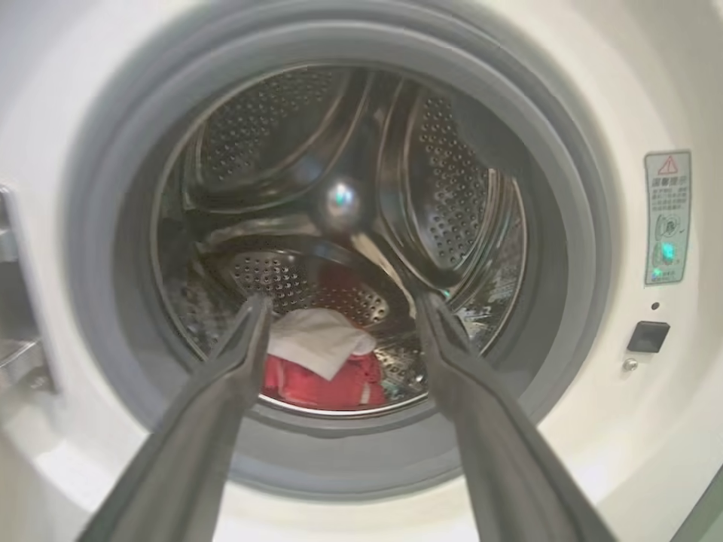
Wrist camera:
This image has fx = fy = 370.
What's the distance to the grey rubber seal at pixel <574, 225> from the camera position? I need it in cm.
20.7 cm
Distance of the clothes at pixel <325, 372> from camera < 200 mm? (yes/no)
no
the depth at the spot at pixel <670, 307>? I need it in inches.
9.1 in
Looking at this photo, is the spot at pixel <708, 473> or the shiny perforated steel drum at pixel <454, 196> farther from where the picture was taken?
the shiny perforated steel drum at pixel <454, 196>
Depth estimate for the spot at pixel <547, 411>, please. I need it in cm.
26.4 cm
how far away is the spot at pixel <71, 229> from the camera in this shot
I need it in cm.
19.9 cm
